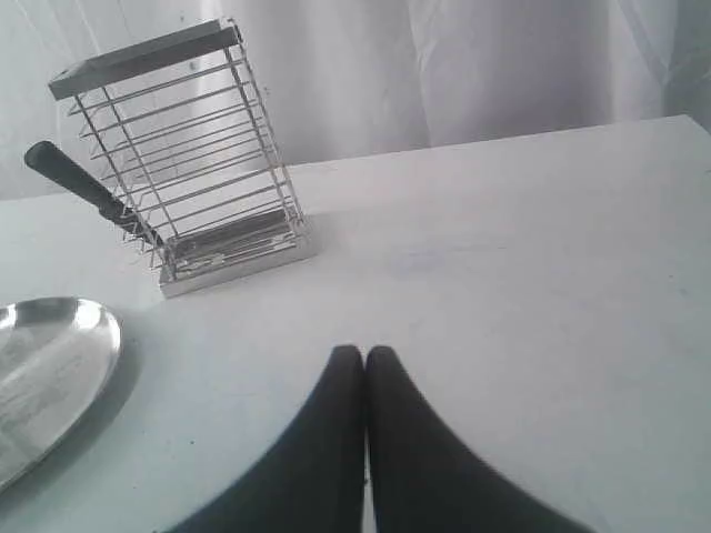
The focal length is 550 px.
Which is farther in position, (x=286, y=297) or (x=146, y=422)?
(x=286, y=297)

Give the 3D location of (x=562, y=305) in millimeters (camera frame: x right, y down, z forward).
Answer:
(152, 45, 401)

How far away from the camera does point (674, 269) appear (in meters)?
0.413

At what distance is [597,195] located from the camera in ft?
1.750

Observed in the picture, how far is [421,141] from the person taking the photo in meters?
0.770

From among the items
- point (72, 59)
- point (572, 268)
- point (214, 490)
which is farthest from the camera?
point (72, 59)

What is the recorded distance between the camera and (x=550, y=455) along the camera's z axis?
0.976 ft

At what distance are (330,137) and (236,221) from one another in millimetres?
248

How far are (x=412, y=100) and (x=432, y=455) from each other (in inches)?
27.76

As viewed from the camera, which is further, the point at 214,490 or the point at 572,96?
the point at 572,96

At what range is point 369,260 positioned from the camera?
51.0cm

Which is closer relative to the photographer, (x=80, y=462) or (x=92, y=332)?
(x=80, y=462)

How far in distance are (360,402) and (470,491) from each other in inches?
1.34

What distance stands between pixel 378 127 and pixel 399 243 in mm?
295

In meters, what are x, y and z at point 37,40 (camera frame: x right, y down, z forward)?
(-0.448, -0.288, 0.782)

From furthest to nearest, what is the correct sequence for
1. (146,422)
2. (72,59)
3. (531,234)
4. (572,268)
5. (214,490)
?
(72,59) → (531,234) → (572,268) → (146,422) → (214,490)

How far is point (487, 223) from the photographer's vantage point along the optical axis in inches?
20.73

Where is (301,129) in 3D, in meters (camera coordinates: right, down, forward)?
(-0.077, -0.167, 0.800)

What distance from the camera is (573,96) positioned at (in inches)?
27.60

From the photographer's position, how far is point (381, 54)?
713 millimetres

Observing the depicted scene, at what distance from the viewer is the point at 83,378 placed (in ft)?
1.418

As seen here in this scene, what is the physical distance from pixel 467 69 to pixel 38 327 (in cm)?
56.4

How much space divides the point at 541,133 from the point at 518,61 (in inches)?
3.72
